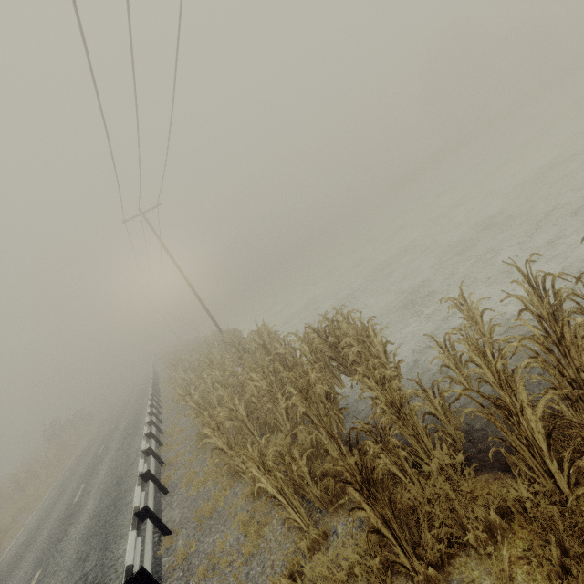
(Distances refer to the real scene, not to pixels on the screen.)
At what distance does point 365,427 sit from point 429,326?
5.33 metres

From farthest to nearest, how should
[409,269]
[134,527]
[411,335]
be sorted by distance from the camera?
[409,269]
[411,335]
[134,527]

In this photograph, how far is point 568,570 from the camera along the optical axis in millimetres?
2652

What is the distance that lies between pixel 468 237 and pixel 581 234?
484 centimetres

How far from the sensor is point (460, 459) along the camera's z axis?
379 centimetres

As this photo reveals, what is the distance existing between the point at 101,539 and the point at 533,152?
1093 inches

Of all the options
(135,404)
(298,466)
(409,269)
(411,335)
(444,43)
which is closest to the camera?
(298,466)

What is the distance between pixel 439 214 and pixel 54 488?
29662mm

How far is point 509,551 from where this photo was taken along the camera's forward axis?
307cm

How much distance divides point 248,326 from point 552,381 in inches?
1088

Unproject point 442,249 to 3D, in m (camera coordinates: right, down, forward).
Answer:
(6.66, -1.88, 12.95)

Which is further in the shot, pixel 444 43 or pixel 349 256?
pixel 444 43

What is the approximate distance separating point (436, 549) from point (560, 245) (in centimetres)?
804

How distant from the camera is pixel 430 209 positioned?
927 inches

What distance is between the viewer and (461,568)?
3127 mm

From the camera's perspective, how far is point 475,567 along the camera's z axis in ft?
10.1

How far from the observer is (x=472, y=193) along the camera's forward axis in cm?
1888

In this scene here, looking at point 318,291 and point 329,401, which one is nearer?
point 329,401

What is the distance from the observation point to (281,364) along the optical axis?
8016mm

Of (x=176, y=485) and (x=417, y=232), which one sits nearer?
(x=176, y=485)

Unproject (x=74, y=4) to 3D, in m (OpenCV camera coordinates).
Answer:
(-4.63, -6.13, 6.21)
